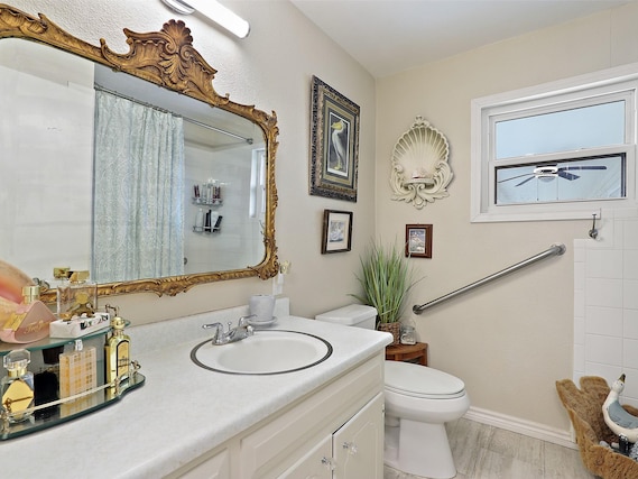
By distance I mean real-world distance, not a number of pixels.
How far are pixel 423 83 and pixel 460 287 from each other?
140 centimetres

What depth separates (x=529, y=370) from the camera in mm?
2055

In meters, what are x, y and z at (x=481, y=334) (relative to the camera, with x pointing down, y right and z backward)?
(0.59, 1.01, -2.19)

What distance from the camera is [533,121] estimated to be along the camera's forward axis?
216cm

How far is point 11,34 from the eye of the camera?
2.63 feet

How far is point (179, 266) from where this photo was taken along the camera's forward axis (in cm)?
120

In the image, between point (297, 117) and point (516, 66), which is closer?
point (297, 117)

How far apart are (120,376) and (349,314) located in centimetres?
133

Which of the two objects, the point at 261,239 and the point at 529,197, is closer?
the point at 261,239

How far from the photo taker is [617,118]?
1.94 m

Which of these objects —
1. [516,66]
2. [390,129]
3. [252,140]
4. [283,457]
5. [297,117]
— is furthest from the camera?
[390,129]

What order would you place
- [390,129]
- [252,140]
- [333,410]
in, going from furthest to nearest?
[390,129], [252,140], [333,410]

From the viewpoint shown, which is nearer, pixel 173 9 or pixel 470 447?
pixel 173 9

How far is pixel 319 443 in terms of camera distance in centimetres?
97

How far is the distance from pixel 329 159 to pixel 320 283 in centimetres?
71

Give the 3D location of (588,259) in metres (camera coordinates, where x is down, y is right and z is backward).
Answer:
(0.11, 1.43, -1.90)

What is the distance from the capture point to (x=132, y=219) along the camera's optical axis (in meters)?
1.06

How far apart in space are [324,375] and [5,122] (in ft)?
3.32

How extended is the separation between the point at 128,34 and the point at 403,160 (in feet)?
6.10

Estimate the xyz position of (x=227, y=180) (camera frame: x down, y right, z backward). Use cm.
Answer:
(-24, -37, -138)

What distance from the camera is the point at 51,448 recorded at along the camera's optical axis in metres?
0.55

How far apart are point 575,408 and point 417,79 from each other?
2133 mm

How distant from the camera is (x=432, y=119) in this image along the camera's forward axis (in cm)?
236
